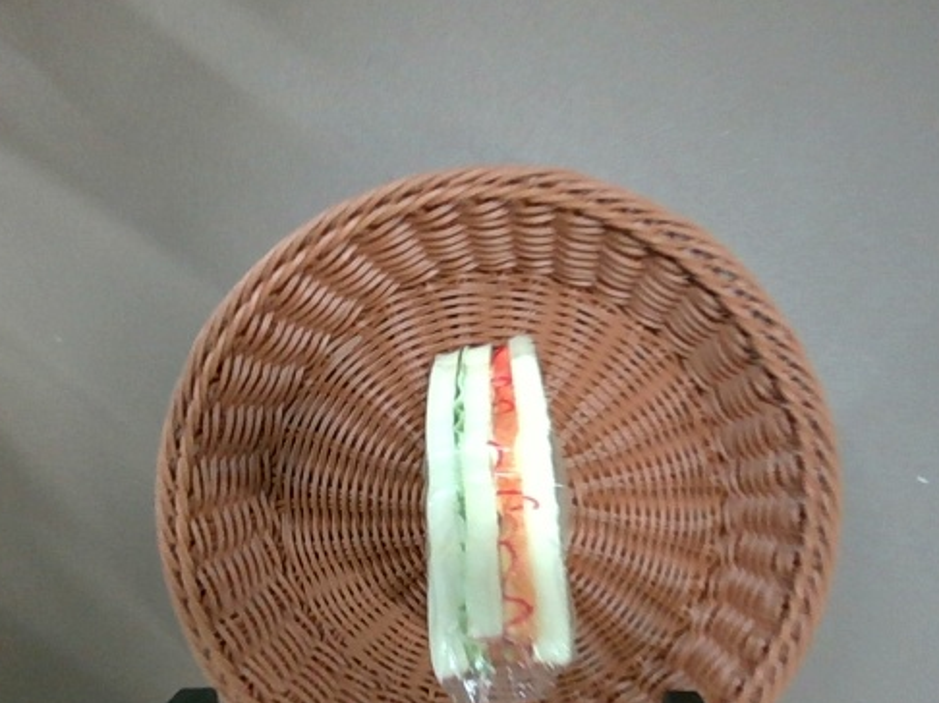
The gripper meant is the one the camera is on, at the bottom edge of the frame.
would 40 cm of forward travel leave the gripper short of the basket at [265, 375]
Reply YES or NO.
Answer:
NO.
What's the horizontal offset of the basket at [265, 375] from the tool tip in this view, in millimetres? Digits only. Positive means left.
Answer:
+93
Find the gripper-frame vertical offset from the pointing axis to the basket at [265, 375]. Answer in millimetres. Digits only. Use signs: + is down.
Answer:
-61
